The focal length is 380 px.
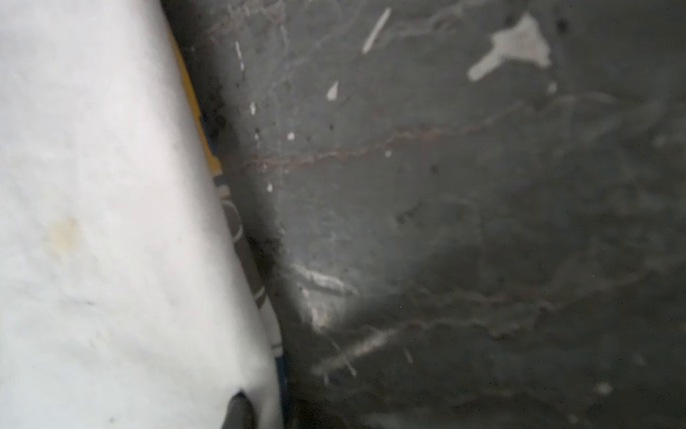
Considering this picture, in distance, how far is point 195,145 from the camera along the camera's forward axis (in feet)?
0.278

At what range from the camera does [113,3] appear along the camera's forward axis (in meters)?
0.078

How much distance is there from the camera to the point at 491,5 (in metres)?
0.065

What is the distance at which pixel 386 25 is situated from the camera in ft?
0.233

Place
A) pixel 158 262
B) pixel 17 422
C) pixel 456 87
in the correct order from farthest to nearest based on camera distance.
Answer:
1. pixel 17 422
2. pixel 158 262
3. pixel 456 87

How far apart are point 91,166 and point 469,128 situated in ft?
0.284

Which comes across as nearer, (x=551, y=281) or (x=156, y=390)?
(x=551, y=281)

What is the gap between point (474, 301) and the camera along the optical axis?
0.076 meters

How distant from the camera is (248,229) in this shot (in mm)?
91

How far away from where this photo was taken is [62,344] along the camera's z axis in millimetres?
104

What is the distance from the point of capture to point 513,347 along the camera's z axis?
7.5 centimetres

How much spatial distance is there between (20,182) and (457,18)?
11.7 centimetres

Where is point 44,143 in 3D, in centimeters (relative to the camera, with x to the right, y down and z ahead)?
(-8.0, -1.8, 8.9)

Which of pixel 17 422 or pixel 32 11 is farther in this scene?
pixel 17 422

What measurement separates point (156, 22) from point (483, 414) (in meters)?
0.102

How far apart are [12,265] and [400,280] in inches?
4.57

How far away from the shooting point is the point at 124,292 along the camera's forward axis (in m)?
0.094

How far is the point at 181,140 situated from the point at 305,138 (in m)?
0.029

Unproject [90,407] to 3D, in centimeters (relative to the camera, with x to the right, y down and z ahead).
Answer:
(-7.9, 5.6, 10.7)

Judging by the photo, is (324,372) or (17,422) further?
(17,422)

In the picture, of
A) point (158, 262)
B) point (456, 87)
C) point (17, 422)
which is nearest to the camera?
point (456, 87)

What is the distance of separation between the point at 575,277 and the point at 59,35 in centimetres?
11.8

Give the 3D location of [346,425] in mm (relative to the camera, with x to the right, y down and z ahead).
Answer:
(0, 46, 92)
